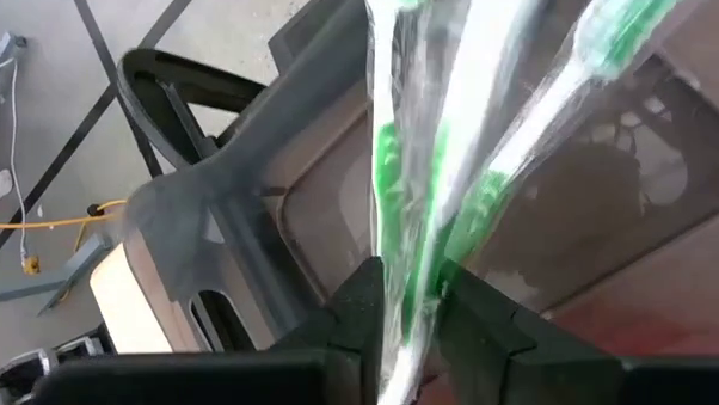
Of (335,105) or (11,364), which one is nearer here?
(335,105)

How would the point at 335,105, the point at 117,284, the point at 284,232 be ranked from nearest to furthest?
the point at 335,105 → the point at 284,232 → the point at 117,284

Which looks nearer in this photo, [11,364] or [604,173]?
[604,173]

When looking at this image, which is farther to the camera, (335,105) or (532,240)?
(335,105)

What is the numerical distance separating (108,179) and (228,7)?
907 mm

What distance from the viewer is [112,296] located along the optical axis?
29.3cm

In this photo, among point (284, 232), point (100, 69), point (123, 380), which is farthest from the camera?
point (100, 69)

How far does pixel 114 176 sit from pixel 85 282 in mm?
512

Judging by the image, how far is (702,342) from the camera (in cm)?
13.1

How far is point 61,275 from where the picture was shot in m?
1.75

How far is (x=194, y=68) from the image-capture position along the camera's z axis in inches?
9.40

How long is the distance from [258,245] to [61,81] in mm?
2199

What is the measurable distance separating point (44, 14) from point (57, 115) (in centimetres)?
49.4

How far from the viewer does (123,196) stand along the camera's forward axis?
1.61m

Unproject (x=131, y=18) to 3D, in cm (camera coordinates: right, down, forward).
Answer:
(-92.9, -75.1, 158.5)

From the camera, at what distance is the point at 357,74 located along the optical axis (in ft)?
0.55

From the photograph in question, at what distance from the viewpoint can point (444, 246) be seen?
0.10 m

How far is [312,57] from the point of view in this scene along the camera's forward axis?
143 millimetres

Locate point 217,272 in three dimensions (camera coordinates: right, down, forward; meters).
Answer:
(-0.064, 0.032, 0.175)

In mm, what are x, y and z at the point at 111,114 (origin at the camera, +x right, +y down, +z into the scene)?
(-1039, -371, 1633)

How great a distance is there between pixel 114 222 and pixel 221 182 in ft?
5.76

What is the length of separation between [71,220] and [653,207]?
2.17 m

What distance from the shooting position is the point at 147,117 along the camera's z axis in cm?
18.7
